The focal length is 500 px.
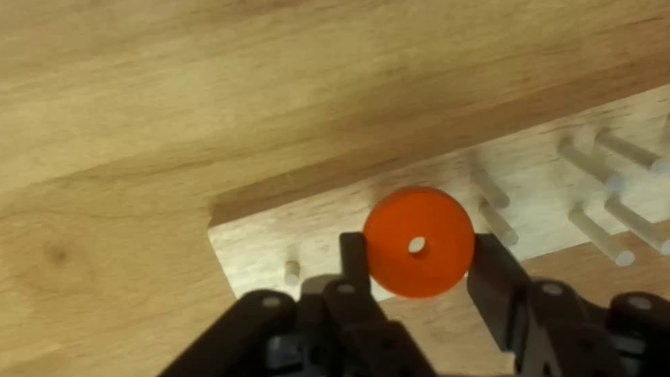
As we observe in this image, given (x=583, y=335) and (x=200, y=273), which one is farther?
(x=200, y=273)

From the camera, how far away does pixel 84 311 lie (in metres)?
0.221

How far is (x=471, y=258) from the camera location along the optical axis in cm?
16.1

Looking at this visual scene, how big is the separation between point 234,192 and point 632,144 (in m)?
0.154

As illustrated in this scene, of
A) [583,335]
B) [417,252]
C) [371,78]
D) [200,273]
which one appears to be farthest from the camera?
[200,273]

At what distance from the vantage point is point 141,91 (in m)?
0.189

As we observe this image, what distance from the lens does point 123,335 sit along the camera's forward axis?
0.739 feet

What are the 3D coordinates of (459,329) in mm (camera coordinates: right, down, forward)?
(57, 65, 228)

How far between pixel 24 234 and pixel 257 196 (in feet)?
0.328

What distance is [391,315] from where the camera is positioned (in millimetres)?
225

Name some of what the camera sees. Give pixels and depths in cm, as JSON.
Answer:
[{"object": "lone short dowel", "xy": [292, 273], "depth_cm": 19.9}]

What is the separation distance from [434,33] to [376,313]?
4.53 inches

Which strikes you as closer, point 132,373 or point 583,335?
point 583,335

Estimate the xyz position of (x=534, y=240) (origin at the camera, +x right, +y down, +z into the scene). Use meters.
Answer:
(0.081, 0.021, 0.204)

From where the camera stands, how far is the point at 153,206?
0.205 m

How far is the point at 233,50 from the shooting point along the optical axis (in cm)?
18.5

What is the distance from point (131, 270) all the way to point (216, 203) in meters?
0.050

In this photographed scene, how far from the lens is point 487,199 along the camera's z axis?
0.191 metres
